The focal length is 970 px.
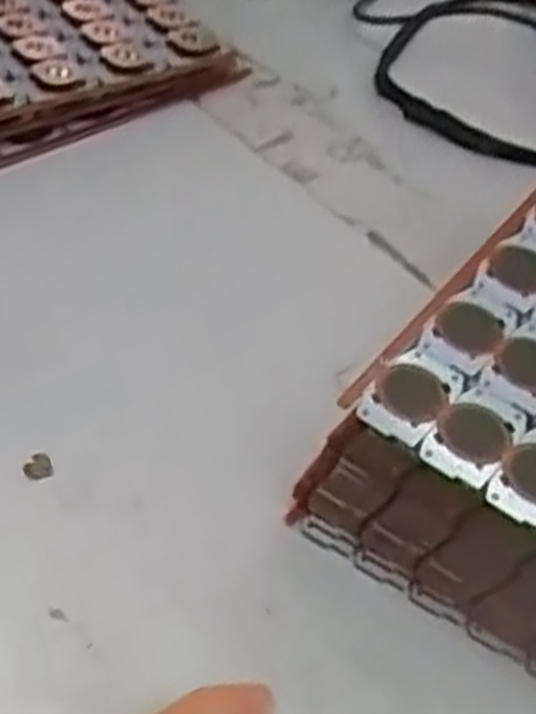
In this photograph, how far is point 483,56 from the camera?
17.91 inches

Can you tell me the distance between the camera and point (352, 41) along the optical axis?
1.495 feet

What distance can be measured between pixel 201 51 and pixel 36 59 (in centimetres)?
6.6

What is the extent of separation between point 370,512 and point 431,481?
0.026 metres

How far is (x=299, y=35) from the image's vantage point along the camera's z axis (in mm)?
461

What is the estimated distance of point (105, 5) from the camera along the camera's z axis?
41.9 centimetres

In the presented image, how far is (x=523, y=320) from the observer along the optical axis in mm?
272

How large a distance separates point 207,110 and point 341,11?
0.099m

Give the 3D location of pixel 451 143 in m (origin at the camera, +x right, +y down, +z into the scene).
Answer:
(0.073, -0.085, 0.417)

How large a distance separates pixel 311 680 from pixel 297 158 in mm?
219

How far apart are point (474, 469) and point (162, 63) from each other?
233 mm

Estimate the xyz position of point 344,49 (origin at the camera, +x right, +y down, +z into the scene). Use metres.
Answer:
(0.032, -0.134, 0.451)

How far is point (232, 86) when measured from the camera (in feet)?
1.380

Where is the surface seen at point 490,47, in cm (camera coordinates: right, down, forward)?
(9.5, -13.3, 45.4)

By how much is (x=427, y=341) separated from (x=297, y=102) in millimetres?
195

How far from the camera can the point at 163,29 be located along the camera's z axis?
0.412m

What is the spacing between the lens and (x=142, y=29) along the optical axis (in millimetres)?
411

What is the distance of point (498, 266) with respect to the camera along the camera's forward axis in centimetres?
28.3
